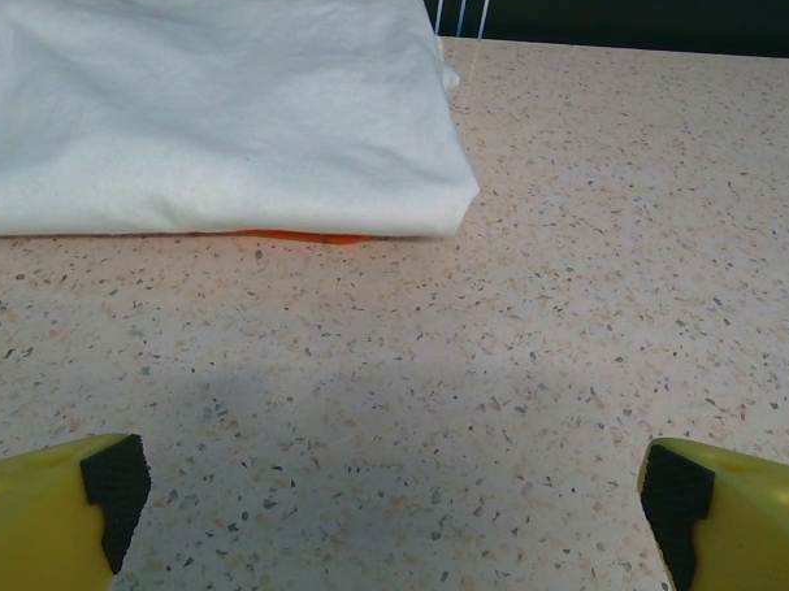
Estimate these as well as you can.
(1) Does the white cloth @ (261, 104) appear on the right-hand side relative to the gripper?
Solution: no
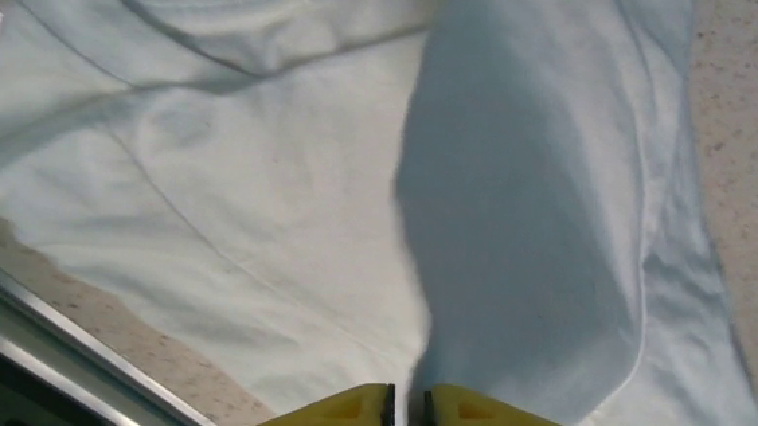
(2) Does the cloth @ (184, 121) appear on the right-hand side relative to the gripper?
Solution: no
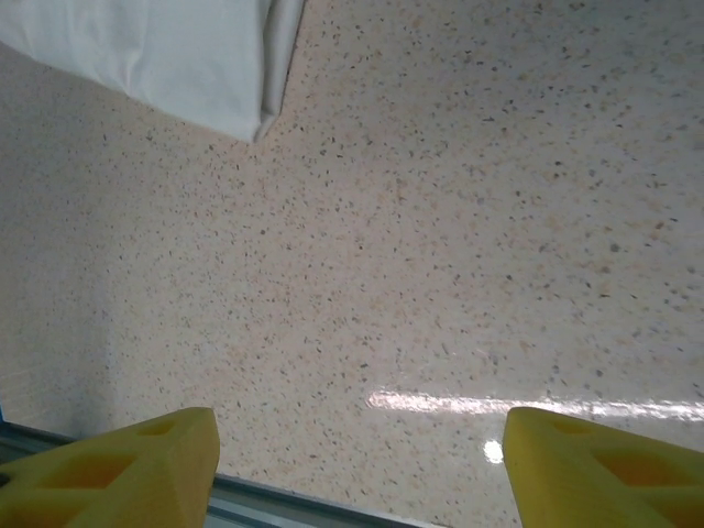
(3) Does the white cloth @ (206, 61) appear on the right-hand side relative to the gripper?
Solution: no
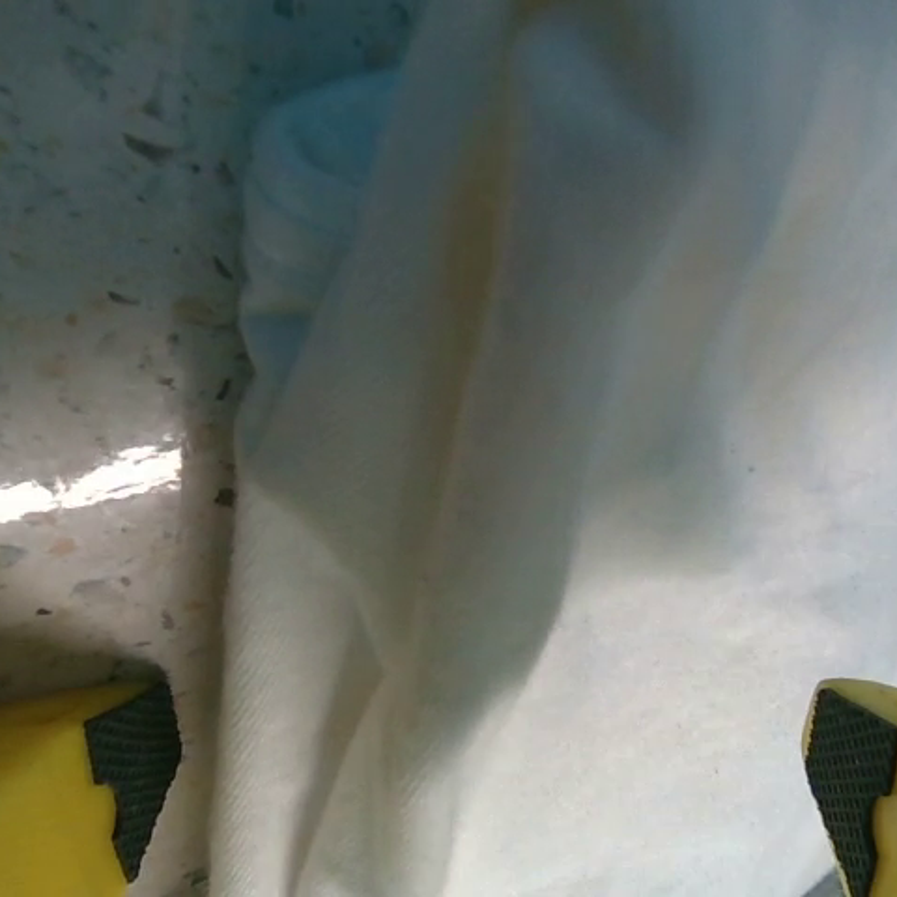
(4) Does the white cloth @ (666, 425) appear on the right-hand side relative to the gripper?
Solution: yes
